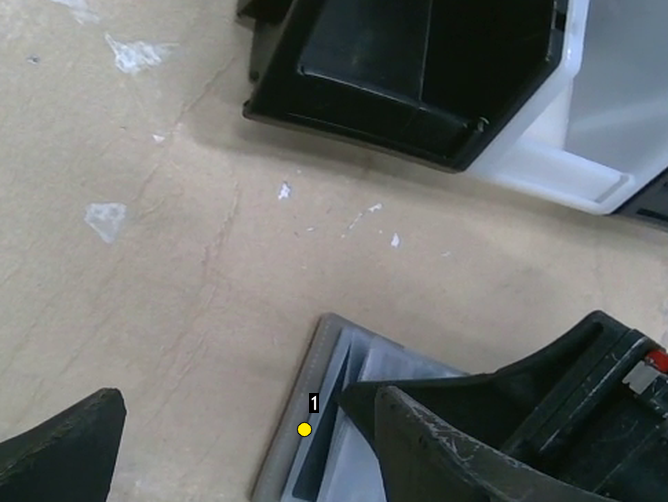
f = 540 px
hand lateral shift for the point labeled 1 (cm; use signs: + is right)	+2.3
